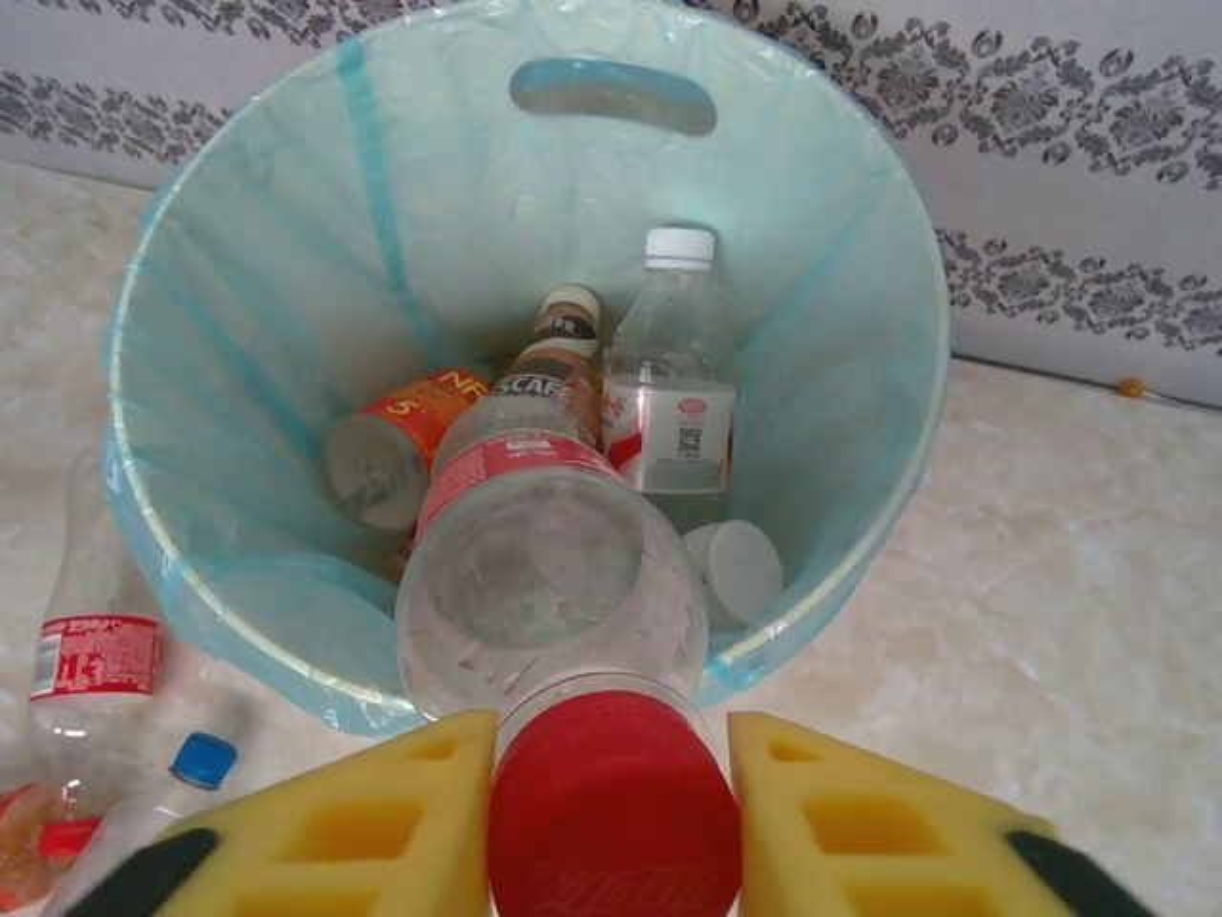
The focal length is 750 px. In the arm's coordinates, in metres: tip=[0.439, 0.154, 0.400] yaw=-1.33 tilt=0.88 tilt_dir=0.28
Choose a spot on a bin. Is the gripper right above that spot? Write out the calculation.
Bin: at (251, 268)
Where the gripper would land: (616, 750)
Gap right in the picture ≈ -0.143 m
Gap up in the picture ≈ 0.182 m
Picture right, in the arm's axes = (cos(yaw), sin(yaw)) = (cos(-1.33), sin(-1.33)) = (0.238, -0.971)
Picture up, in the arm's axes = (-sin(yaw), cos(yaw)) = (0.971, 0.238)
Move = gap right × picture right + gap up × picture up = -0.143 × (0.238, -0.971) + 0.182 × (0.971, 0.238) = (0.143, 0.182) m
Goal = tip + move = (0.439, 0.154) + (0.143, 0.182) = (0.582, 0.336) m
Distance to move = √(0.143² + 0.182²) = 0.231 m
Lined up (within 0.02 m)? 0.231 ≥ 0.02, so no
